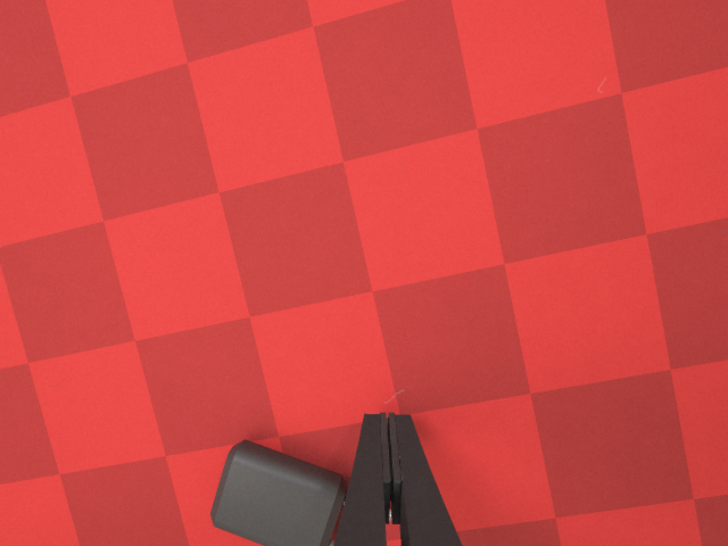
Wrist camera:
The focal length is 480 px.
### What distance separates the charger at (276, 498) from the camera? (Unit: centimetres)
It's about 16.5 centimeters away.

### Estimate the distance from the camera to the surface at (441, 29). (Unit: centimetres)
The depth is 15.7 centimeters.

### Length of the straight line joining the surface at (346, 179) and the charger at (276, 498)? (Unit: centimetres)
~11.3 centimeters

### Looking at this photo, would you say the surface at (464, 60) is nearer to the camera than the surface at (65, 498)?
Yes.

